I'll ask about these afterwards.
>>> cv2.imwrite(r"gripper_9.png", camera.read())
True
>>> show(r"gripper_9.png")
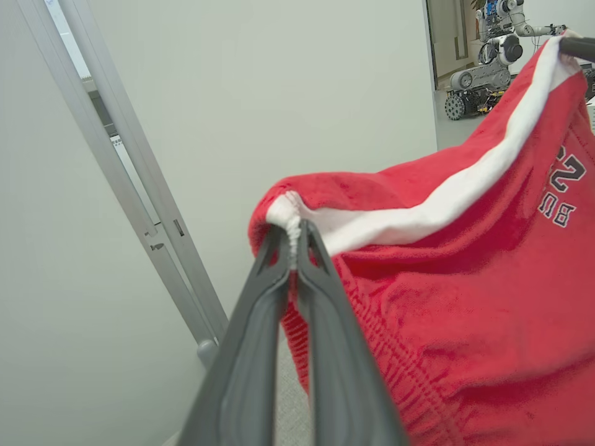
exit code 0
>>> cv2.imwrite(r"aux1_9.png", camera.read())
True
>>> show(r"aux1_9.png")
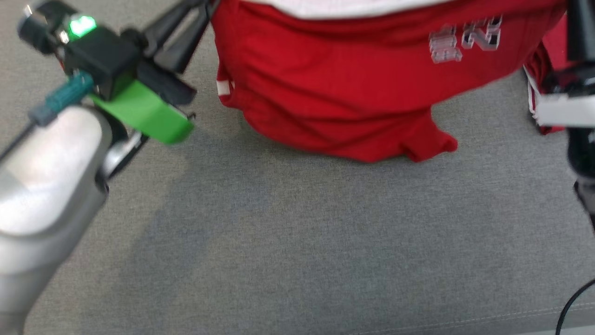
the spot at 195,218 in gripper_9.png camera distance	58.0 cm
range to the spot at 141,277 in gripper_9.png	53.4 cm
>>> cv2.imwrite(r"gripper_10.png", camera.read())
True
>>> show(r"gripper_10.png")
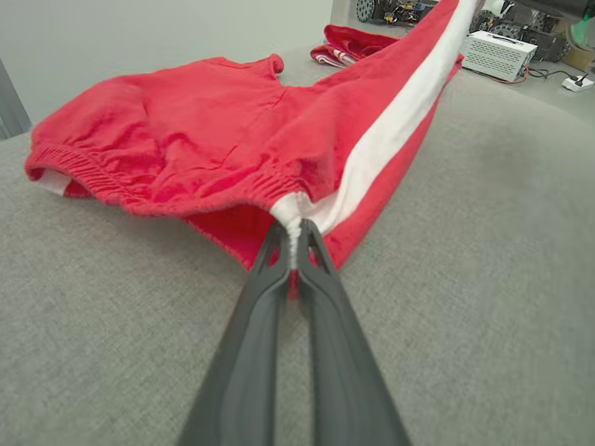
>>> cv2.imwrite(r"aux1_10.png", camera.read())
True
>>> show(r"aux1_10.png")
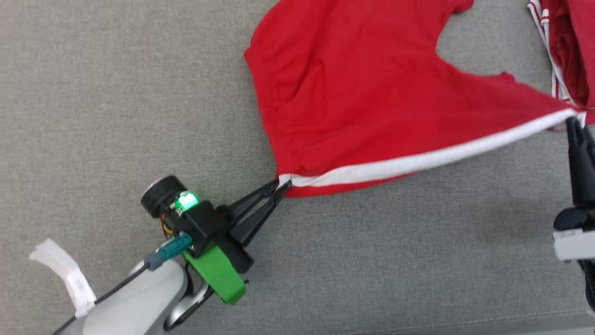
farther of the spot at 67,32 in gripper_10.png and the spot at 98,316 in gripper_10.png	the spot at 67,32 in gripper_10.png
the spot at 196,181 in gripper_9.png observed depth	56.6 cm
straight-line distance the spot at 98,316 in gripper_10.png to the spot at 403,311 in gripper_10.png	14.8 cm
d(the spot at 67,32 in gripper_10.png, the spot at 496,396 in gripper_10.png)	70.2 cm
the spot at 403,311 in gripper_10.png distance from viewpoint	16.0 cm
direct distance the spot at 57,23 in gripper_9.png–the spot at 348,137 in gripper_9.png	64.5 cm
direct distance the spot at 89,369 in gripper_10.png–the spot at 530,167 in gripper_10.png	36.8 cm
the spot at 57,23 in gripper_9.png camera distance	39.4 cm
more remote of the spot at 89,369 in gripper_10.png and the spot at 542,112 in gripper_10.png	the spot at 542,112 in gripper_10.png
